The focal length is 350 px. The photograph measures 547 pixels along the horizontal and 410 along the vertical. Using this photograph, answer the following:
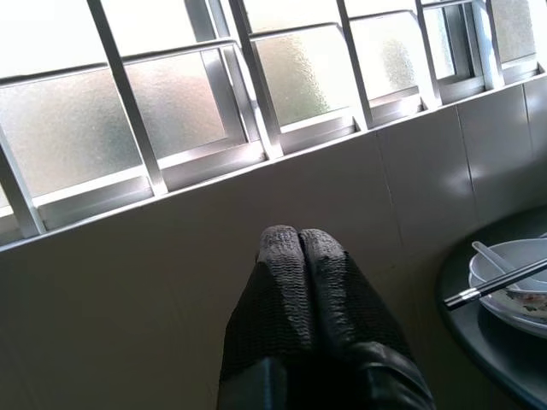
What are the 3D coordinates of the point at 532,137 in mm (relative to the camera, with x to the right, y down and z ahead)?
(531, -141, 709)

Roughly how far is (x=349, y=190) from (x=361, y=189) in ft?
0.080

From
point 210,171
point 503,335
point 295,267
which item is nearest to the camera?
point 295,267

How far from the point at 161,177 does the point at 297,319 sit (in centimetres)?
47.1

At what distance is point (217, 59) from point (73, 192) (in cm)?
29.9

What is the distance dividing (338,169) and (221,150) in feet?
0.629

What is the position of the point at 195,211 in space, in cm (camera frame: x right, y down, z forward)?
(-10.8, 0.7, 46.6)

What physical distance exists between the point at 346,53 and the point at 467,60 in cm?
35.3

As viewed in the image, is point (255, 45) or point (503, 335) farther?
point (255, 45)

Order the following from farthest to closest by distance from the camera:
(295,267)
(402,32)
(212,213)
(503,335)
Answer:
1. (402,32)
2. (212,213)
3. (503,335)
4. (295,267)

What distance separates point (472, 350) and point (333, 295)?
1.309 ft

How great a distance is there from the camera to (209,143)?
1.897 feet

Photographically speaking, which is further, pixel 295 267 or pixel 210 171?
pixel 210 171

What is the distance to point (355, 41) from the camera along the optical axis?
647 millimetres

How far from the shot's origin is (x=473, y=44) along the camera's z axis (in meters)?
0.758

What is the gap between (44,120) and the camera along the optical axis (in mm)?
473

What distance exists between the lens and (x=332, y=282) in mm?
68

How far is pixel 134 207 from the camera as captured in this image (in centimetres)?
43.8

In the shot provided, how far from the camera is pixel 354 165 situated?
0.554m

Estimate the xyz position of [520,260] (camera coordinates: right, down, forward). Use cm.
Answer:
(31.1, 7.0, 43.5)

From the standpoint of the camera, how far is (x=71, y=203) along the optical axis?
18.86 inches

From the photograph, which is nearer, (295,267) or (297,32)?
(295,267)

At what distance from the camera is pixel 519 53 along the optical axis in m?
0.831
